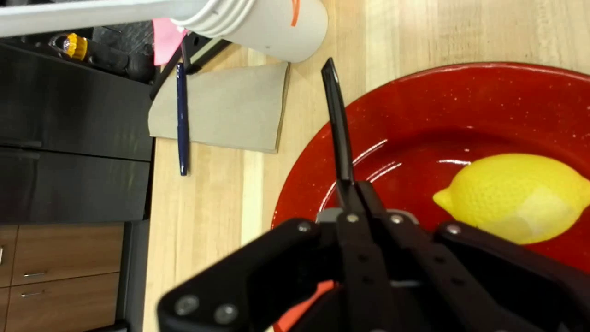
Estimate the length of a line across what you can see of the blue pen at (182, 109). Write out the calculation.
Physical size ≈ 14.0 cm
Edge pixels: (181, 63), (184, 175)
Size in the image = √((184 - 181)² + (175 - 63)²) = 112 px
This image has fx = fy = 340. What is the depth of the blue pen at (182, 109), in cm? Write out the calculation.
Depth = focal length · physical size / size in the image = 340 · 14.0 / 112 = 42.5 cm
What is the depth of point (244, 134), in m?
0.335
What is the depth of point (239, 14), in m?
0.217
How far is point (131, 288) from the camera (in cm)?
237.9
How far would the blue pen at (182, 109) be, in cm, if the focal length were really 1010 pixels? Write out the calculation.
Depth = focal length · physical size / size in the image = 1010 · 14.0 / 112 = 126.2 cm
